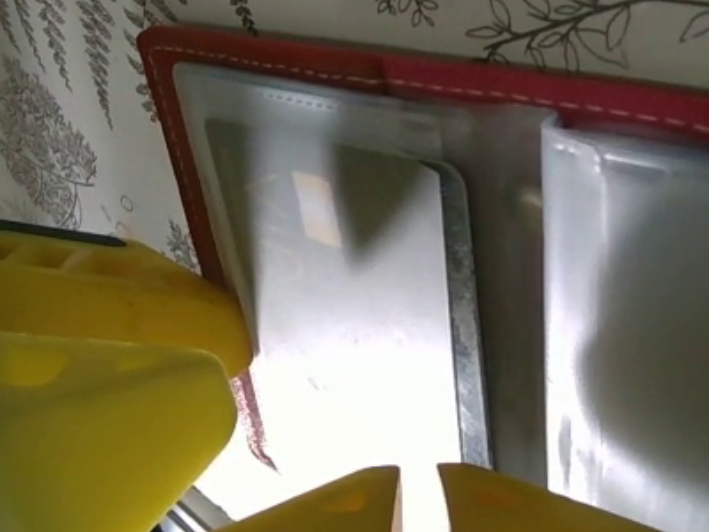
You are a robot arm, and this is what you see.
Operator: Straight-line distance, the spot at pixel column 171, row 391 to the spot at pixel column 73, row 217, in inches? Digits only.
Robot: 4.8
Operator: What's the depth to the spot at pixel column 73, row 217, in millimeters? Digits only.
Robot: 212
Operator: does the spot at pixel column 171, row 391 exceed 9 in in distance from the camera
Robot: no
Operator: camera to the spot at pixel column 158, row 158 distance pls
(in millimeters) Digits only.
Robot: 153
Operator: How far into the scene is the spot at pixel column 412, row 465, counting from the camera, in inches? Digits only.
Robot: 5.1
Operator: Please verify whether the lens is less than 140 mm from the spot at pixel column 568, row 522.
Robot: yes
